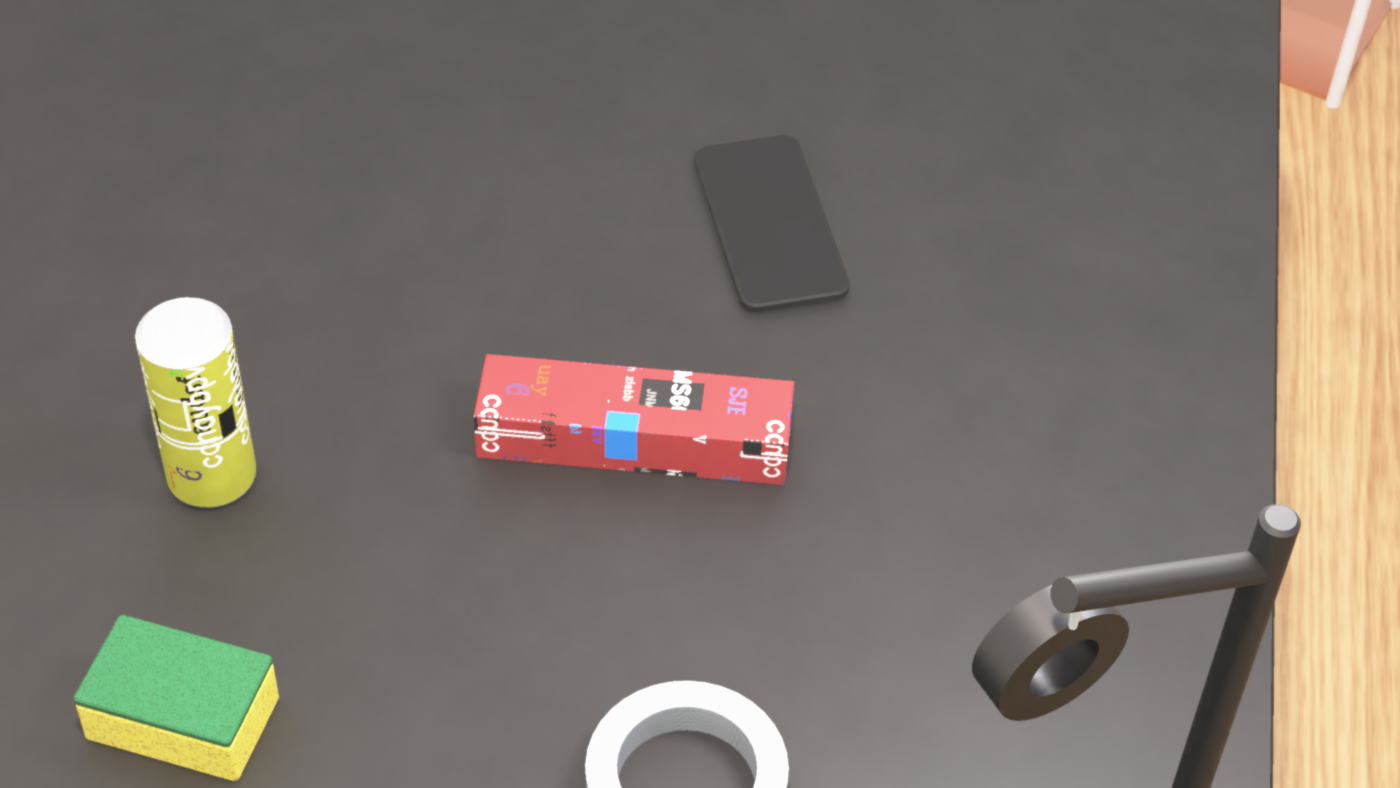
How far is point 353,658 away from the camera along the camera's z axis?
4.659 ft

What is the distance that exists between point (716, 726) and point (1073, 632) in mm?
465

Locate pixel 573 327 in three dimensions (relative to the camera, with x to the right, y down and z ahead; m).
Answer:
(-0.080, -0.042, 1.586)

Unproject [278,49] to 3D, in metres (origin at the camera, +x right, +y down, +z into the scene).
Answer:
(-0.293, -0.240, 1.745)

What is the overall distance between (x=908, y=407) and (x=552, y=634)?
0.902 ft

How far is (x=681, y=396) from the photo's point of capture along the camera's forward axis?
1500 millimetres

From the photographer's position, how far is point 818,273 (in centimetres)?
161.0

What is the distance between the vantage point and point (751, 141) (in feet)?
5.533

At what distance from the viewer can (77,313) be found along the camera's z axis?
5.193 ft

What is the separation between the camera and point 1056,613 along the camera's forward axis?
94.7 cm

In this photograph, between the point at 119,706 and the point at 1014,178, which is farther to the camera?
the point at 1014,178

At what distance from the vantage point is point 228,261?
161.5 cm

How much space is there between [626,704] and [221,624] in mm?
243

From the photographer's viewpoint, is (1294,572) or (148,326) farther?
(1294,572)

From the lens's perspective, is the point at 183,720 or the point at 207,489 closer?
the point at 183,720

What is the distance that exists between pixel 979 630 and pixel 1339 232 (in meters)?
1.243

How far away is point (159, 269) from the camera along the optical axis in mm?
1609
